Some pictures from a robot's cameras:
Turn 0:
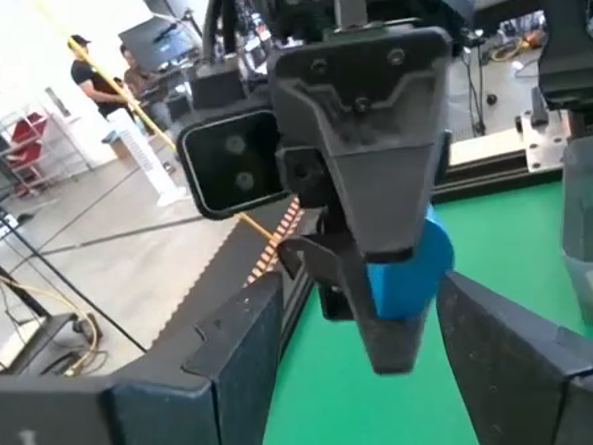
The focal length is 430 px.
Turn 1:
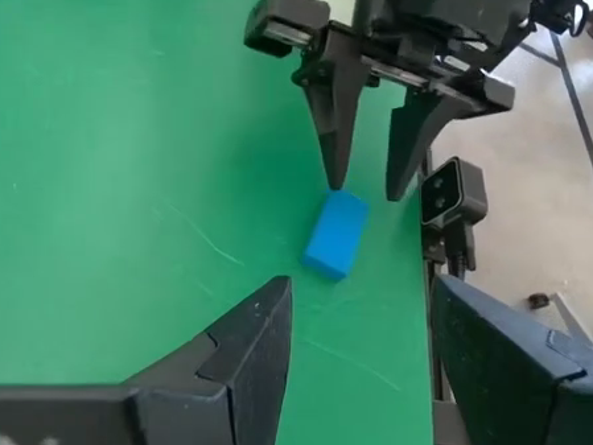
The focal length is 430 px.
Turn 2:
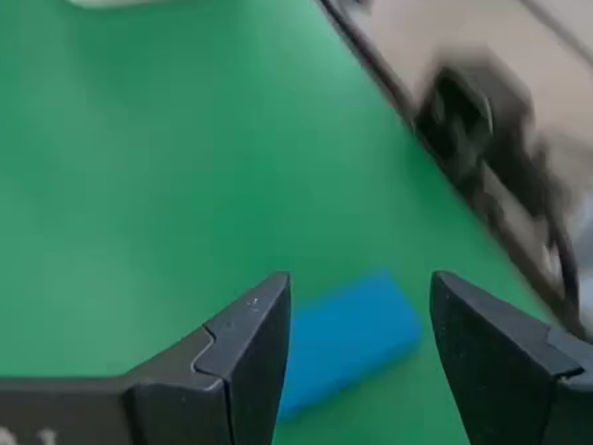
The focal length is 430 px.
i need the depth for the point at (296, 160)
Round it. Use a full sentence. The photo places the point at (296, 160) at a depth of 0.2 m.
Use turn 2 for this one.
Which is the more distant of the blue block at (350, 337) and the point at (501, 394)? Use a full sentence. Comparing the point at (501, 394) and the blue block at (350, 337), the more distant object is the blue block at (350, 337).
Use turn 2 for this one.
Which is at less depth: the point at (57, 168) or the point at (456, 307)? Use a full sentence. Between the point at (57, 168) and the point at (456, 307), the lens is nearest to the point at (456, 307).
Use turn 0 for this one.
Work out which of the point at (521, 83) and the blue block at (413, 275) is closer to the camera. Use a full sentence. Between the blue block at (413, 275) and the point at (521, 83), the nearer to the camera turns out to be the blue block at (413, 275).
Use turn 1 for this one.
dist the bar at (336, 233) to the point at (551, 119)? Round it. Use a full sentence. A string stretched from the bar at (336, 233) to the point at (551, 119) would measure 2.2 m.
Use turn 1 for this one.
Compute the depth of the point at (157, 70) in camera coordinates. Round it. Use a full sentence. Measured from the camera, the point at (157, 70) is 0.3 m away.
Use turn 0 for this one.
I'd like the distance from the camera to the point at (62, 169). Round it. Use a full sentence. Measured from the camera, the point at (62, 169) is 5.4 m away.
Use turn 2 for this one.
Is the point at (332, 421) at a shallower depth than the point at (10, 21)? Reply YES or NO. YES
